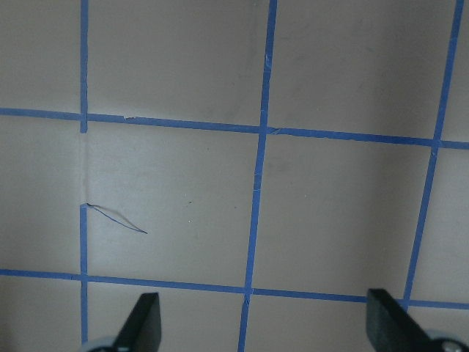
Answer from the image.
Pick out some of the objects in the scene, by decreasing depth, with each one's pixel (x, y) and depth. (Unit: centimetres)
1. thin blue tape strip: [83, 243]; 49.7 cm
2. thin blue tape strip: [83, 127]; 46.6 cm
3. thin blue tape strip: [6, 111]; 46.3 cm
4. thin blue tape strip: [267, 67]; 44.9 cm

